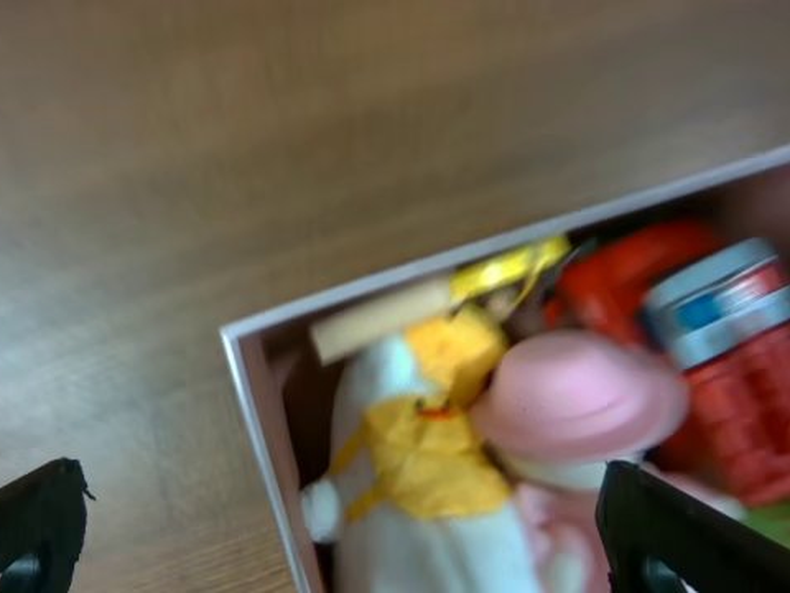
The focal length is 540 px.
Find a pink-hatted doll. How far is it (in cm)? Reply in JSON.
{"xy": [583, 402], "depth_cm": 15.8}
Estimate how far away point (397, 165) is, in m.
0.231
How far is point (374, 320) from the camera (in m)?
0.187
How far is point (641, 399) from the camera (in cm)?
15.5
